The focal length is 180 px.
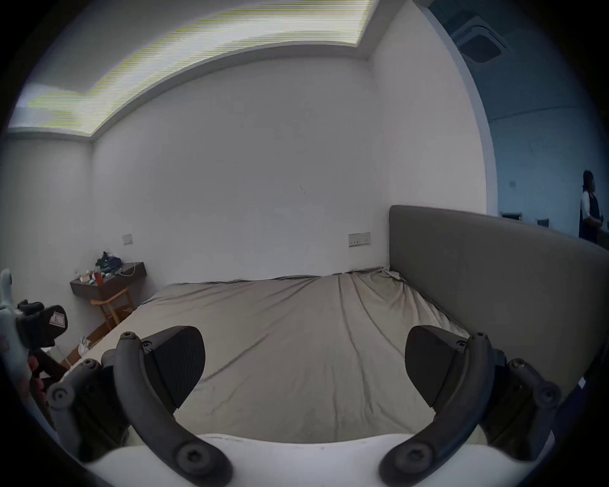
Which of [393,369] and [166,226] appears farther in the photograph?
[166,226]

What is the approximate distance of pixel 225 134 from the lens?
110.7cm

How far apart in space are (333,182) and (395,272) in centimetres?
79.0

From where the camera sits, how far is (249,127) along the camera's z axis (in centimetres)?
110.5

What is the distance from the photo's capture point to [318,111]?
43.25 inches

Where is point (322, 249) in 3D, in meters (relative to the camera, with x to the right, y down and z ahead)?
(0.133, 0.039, 1.341)

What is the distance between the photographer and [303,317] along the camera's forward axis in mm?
877

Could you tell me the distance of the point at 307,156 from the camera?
3.875 feet

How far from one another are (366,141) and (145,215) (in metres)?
1.973

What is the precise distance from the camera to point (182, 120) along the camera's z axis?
1039 mm

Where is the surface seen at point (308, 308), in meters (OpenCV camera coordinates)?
(0.023, 0.354, 0.958)

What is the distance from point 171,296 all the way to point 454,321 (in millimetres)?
1809

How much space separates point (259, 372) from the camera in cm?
54.2

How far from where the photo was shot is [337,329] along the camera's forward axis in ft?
2.477

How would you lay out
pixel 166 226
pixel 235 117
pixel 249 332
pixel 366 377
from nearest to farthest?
pixel 366 377
pixel 249 332
pixel 235 117
pixel 166 226

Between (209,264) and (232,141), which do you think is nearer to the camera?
(232,141)

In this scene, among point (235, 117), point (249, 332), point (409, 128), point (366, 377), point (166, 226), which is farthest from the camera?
point (166, 226)

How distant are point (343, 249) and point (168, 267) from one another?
60.68 inches

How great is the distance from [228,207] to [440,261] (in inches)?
54.42

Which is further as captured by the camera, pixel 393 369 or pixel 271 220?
pixel 271 220

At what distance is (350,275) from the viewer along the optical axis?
1316 mm

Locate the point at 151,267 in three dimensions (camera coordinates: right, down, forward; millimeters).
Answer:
(-1467, 228, 1320)

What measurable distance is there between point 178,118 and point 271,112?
83.5 centimetres
